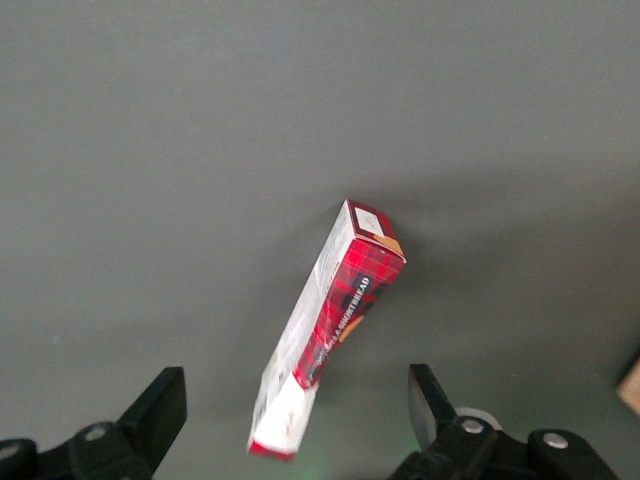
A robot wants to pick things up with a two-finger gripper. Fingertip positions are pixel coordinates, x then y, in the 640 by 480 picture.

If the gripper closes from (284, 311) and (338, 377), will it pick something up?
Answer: Yes

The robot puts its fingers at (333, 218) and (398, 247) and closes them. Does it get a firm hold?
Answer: No

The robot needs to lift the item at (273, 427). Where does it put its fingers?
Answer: [[280, 329], [343, 358]]

